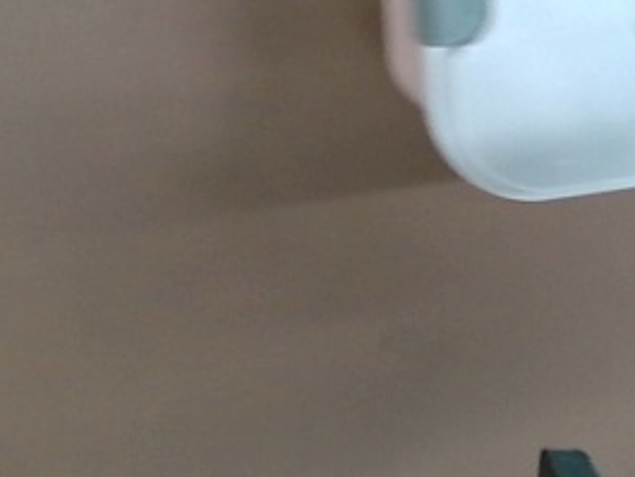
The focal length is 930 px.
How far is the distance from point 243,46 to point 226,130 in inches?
2.10

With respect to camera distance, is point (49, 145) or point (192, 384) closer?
point (49, 145)

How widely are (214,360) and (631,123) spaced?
0.307 m

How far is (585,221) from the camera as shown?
2.182 ft

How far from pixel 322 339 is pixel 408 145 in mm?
144

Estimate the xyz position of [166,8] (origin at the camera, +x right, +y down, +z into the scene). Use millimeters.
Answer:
(-90, -137, 544)

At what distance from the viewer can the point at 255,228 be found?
1.976 feet

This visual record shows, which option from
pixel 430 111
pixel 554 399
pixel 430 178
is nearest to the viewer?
pixel 430 111

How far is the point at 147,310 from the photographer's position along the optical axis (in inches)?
23.64

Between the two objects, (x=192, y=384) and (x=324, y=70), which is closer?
(x=324, y=70)

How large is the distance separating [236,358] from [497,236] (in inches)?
7.80

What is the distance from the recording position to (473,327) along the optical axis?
0.668 m

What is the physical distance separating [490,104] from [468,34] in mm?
37

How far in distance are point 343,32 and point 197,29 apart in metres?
0.092

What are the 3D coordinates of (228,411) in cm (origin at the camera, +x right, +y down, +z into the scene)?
(-5.9, 11.4, 63.8)

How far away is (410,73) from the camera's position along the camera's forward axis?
544mm

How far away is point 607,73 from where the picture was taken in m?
0.464

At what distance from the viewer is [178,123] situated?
1.862ft

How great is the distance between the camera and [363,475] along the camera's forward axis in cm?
68.2

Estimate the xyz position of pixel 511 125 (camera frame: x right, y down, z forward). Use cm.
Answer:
(9.6, -5.6, 45.7)

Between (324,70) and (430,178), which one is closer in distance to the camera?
(324,70)

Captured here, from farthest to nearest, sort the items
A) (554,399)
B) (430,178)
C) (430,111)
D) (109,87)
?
(554,399) → (430,178) → (109,87) → (430,111)

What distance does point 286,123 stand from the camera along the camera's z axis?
58.5cm
